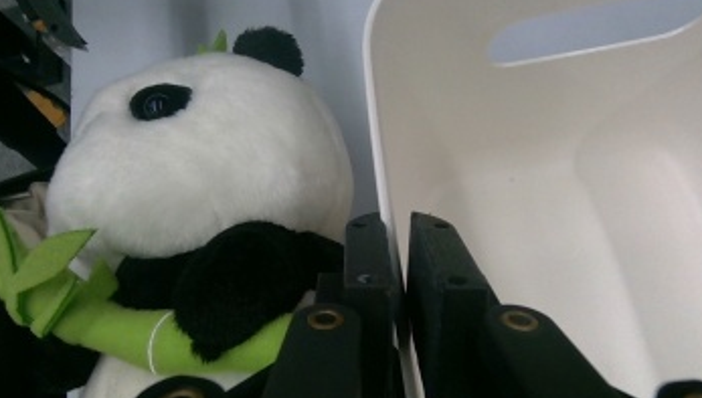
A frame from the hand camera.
Operator: The point at (227,231) and the point at (529,382): which is further from the camera? Reply in plain English.
Robot: It would be the point at (227,231).
Operator: which one closer to camera, the point at (678,320) or the point at (413,332)? Reply in plain English.
Robot: The point at (413,332), it seems.
Operator: Say the depth of the point at (126,152). Give it in inches. Round it. Reply in plain English.
Robot: It's 6 inches away.
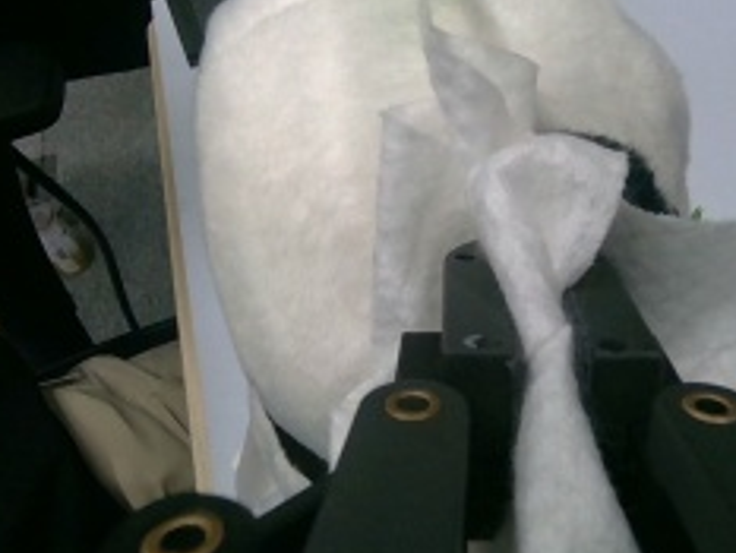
Operator: The point at (560,485) and the point at (412,323): which is further from the camera? Reply in plain English.
Robot: It would be the point at (412,323).
Operator: which one closer to camera, the point at (282,229) or the point at (11,383)? Reply in plain English.
Robot: The point at (282,229), it seems.
Operator: Say the depth of the point at (652,529). Give it in inches. Round it. Reply in plain English.
Robot: It's 3 inches away.
